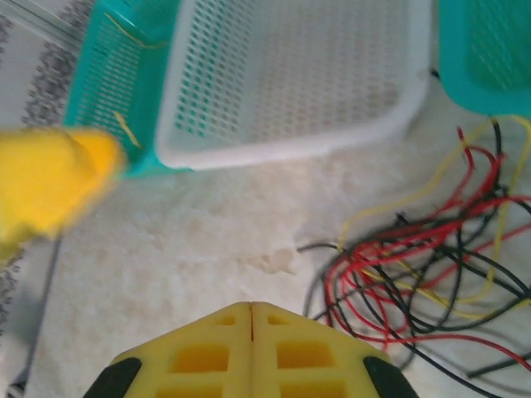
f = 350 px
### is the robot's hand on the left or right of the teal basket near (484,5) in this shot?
left

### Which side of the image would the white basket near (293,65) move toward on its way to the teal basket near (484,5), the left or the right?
right

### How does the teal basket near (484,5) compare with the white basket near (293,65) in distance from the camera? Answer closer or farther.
closer

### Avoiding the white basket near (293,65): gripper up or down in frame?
down

